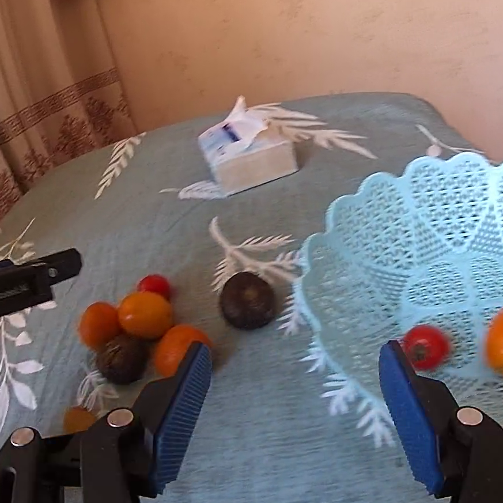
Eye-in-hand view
Question: Say the depth of the dark fruit seen at (x=249, y=299). Tell me briefly.
Answer: Estimated at 24.0 cm.

Question: I need the width of the dark fruit seen at (x=249, y=299). Tell me briefly.
Answer: I'd say 3.9 cm.

